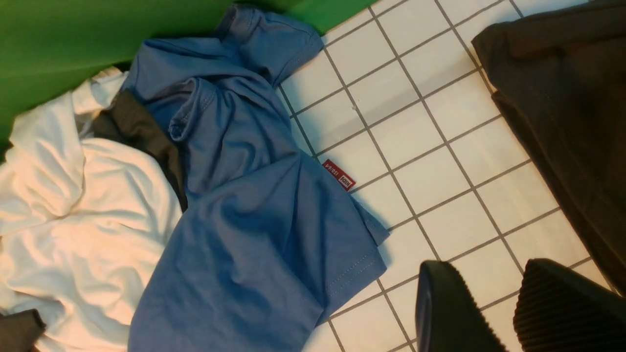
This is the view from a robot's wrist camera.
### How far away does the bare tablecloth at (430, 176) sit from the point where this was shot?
I'd say 33.8 centimetres.

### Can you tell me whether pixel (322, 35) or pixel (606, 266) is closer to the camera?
Pixel (606, 266) is the nearer one.

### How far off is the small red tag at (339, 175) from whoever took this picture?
Around 35.2 centimetres.

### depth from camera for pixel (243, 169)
It's 33.0 centimetres away.

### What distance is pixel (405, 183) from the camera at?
It's about 34.1 centimetres away.

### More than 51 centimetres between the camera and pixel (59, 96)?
No.

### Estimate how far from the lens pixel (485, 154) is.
I'd estimate 33.2 centimetres.

